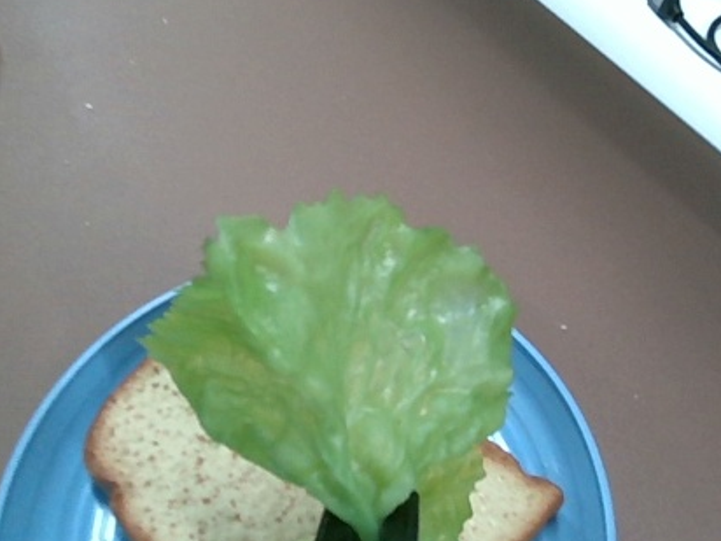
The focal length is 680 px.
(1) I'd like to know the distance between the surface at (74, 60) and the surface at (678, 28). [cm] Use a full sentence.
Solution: The surface at (74, 60) and the surface at (678, 28) are 38.7 cm apart.
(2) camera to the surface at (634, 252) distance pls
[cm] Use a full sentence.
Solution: Seen from the camera, the surface at (634, 252) lies at a depth of 32.7 cm.
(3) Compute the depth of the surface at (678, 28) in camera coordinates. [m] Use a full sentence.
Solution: Seen from the camera, the surface at (678, 28) lies at a depth of 0.457 m.
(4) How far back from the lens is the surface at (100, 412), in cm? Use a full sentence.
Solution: From where the picture was taken, the surface at (100, 412) is about 23.4 cm away.
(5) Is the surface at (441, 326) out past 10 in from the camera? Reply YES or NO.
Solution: NO
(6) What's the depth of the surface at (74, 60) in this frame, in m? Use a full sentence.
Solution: From where the picture was taken, the surface at (74, 60) is about 0.382 m away.
